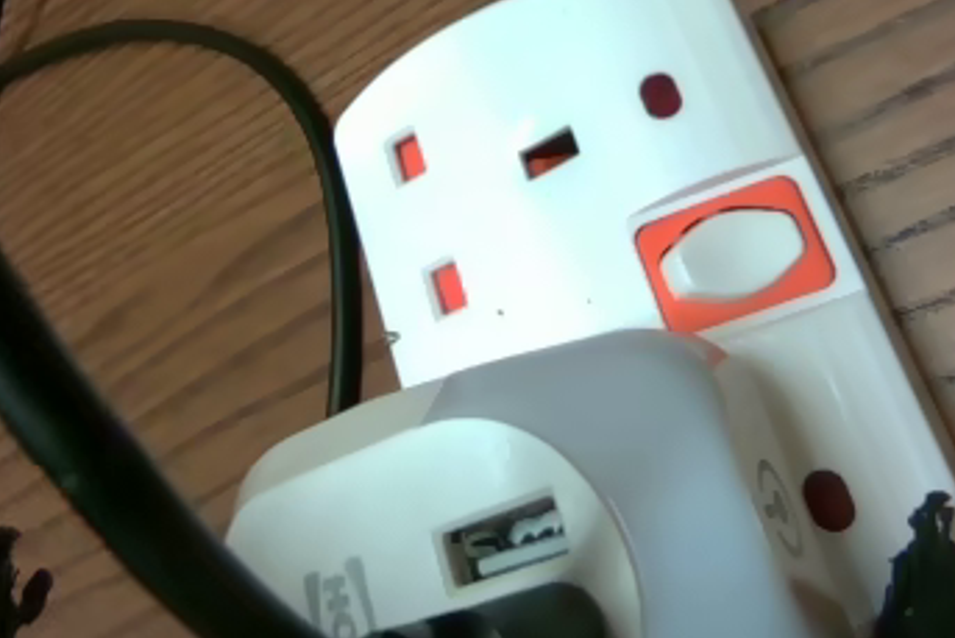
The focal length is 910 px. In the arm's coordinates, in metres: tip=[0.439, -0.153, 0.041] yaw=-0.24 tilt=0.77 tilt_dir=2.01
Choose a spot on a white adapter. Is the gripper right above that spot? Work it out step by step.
White adapter: pixel (491, 564)
Going straight down, the gripper lands at: (451, 581)
Offset right in the picture ≈ 0.007 m
Offset up in the picture ≈ 0.003 m
Picture right, in the arm's axes = (cos(yaw), sin(yaw)) = (cos(-0.24), sin(-0.24)) = (0.971, -0.238)
Picture up, in the arm's axes = (-sin(yaw), cos(yaw)) = (0.238, 0.971)
Move = offset right × picture right + offset up × picture up = 0.007 × (0.971, -0.238) + 0.003 × (0.238, 0.971) = (0.008, 0.001) m
Target = tip + move = (0.439, -0.153) + (0.008, 0.001) = (0.447, -0.152) m
Distance to move = √(0.008² + 0.001²) = 0.008 m
Lined up (within 0.02 m)? 0.008 < 0.02, so yes
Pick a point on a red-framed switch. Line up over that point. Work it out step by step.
Red-framed switch: pixel (736, 260)
Going straight down, the gripper lands at: (451, 581)
Offset right in the picture ≈ 0.023 m
Offset up in the picture ≈ 0.037 m
Picture right, in the arm's axes = (cos(yaw), sin(yaw)) = (cos(-0.24), sin(-0.24)) = (0.971, -0.238)
Picture up, in the arm's axes = (-sin(yaw), cos(yaw)) = (0.238, 0.971)
Move = offset right × picture right + offset up × picture up = 0.023 × (0.971, -0.238) + 0.037 × (0.238, 0.971) = (0.031, 0.030) m
Target = tip + move = (0.439, -0.153) + (0.031, 0.030) = (0.470, -0.123) m
Distance to move = √(0.031² + 0.030²) = 0.043 m
Lined up to begin with (within 0.02 m)? 0.043 ≥ 0.02, so no
